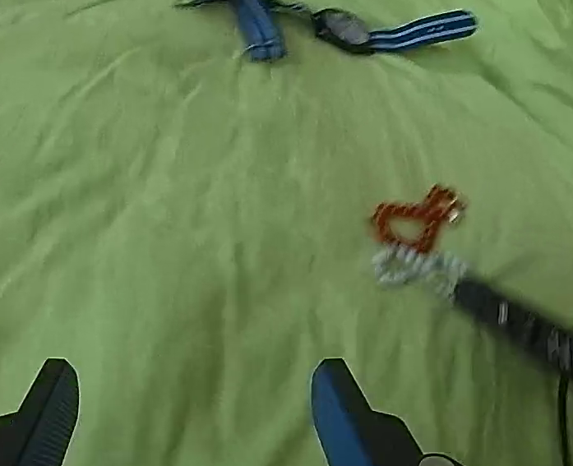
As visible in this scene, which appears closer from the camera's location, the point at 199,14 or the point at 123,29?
the point at 123,29

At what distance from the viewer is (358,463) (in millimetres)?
86

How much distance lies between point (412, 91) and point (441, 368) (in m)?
0.192

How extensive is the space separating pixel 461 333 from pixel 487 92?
213 mm

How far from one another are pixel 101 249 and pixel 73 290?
20 mm

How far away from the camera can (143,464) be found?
148 mm

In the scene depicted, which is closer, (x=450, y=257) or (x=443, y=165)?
(x=450, y=257)

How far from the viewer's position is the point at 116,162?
0.203m

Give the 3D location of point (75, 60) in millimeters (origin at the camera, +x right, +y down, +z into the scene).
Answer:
(-100, -85, 221)

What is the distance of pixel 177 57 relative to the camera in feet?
0.823

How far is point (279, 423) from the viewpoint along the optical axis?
0.581 ft

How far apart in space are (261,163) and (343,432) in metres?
0.162

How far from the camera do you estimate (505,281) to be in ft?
0.880

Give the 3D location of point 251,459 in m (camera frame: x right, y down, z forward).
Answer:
(-0.010, 0.079, 0.166)

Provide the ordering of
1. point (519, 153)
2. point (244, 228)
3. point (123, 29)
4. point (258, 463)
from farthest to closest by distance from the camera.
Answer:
point (519, 153) > point (123, 29) > point (244, 228) > point (258, 463)

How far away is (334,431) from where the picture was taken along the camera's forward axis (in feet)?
0.327

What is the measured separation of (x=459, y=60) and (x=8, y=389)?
14.79 inches

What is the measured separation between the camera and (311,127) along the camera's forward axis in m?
0.267

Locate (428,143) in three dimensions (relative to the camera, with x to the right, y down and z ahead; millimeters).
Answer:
(90, -55, 307)

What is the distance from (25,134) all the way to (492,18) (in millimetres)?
370

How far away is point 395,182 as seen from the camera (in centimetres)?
27.4

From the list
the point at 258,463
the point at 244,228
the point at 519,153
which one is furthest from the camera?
the point at 519,153

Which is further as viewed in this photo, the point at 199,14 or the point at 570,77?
the point at 570,77
